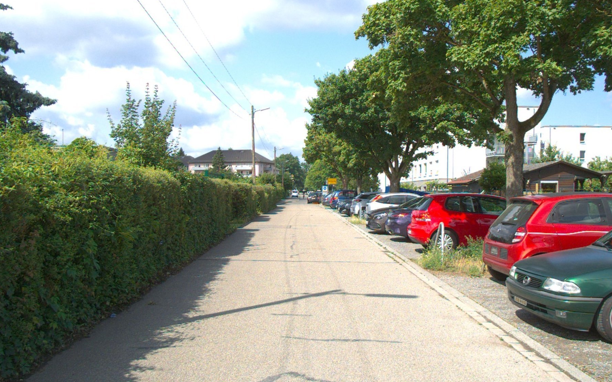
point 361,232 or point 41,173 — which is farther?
point 361,232

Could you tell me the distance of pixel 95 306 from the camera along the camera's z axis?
254 inches

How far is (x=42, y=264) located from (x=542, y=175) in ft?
91.3

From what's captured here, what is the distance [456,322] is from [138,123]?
8.50 metres

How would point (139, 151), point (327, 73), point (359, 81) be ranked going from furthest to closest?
1. point (327, 73)
2. point (359, 81)
3. point (139, 151)

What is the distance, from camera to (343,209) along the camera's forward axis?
33.4 metres

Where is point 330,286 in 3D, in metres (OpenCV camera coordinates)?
(0.40, 1.48, 8.92)

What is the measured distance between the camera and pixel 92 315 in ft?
20.4

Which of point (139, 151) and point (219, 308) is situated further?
point (139, 151)

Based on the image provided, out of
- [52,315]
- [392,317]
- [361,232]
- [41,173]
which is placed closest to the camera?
[41,173]

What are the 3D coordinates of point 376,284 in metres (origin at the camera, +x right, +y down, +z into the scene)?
(1.17, 1.50, 9.18)

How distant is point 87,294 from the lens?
621cm

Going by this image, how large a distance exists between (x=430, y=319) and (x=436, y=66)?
18.8ft

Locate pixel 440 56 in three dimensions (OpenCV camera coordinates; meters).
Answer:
(2.66, -2.55, 10.93)

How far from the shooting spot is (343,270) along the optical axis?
35.2 ft

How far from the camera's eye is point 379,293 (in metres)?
8.31

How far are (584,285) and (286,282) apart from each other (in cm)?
476

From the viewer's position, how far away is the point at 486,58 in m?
8.93

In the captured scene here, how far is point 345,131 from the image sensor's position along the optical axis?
90.9ft

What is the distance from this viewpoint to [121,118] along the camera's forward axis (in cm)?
1222

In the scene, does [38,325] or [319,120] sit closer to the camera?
[38,325]

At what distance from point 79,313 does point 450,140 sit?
782 inches

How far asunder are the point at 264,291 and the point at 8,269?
177 inches
